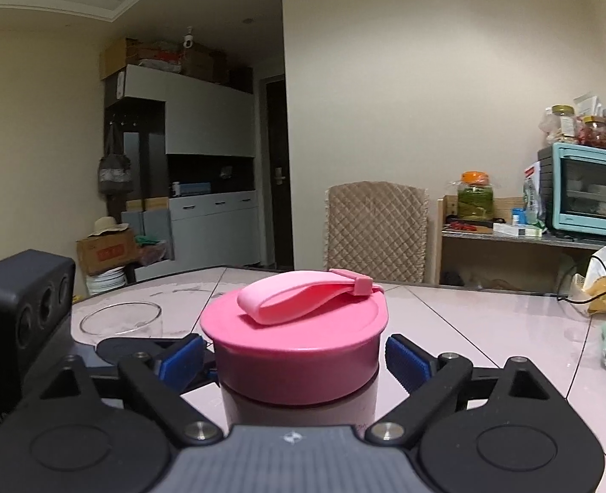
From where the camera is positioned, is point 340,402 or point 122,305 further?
point 122,305

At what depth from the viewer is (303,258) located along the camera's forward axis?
156.9 centimetres

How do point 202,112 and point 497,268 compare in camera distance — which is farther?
point 202,112

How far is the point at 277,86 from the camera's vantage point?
118.52 inches

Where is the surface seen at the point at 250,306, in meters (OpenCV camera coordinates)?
(-0.021, 0.024, 0.126)

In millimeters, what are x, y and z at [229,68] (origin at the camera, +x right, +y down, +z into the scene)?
(-743, -1857, 2874)

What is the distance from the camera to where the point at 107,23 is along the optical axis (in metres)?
1.550

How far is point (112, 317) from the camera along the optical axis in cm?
28.0

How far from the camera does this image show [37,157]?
1503 millimetres

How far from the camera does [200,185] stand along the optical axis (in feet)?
9.075

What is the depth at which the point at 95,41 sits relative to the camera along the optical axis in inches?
66.69

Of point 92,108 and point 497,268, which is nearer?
point 497,268

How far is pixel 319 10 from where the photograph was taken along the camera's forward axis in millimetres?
1270

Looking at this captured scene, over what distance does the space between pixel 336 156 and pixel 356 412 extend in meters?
1.364

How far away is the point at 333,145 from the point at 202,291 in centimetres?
101.6

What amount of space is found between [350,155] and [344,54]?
1.626 ft

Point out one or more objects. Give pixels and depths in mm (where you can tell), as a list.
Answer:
- pink cap (297, 343): 108 mm
- empty clear glass (122, 324)
- chair (376, 232): 1219 mm

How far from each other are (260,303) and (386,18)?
152.6cm
